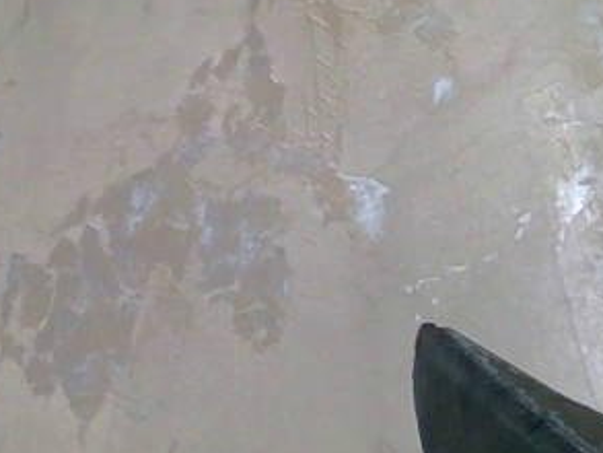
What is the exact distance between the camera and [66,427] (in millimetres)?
350

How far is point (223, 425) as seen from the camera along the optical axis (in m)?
0.32

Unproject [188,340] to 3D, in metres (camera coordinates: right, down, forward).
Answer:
(-0.044, 0.043, 0.335)

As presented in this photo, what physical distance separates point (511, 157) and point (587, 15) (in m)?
0.05

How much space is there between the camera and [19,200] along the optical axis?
40.0cm

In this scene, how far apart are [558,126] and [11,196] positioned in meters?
0.24

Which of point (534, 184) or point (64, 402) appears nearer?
point (534, 184)

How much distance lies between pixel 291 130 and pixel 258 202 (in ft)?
0.10

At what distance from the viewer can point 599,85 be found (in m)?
0.29

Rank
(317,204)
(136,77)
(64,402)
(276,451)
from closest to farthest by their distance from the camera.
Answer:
(276,451), (317,204), (64,402), (136,77)

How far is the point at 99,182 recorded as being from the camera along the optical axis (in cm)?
37.9

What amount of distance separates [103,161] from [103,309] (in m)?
0.07

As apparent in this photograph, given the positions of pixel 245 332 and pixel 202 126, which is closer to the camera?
pixel 245 332

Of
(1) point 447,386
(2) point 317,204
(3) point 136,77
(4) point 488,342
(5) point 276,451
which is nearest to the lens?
(1) point 447,386

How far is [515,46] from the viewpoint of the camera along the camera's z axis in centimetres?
30.8

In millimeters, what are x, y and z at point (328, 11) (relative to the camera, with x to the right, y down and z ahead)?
(9, -84, 349)

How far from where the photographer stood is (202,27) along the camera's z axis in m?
0.38

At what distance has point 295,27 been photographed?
35.4cm

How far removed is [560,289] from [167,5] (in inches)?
8.38

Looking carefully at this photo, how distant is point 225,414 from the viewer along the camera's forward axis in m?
0.32

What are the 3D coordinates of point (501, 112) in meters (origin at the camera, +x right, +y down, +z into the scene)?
(0.066, -0.038, 0.304)

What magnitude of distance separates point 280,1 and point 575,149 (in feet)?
0.45

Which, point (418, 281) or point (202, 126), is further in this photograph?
point (202, 126)
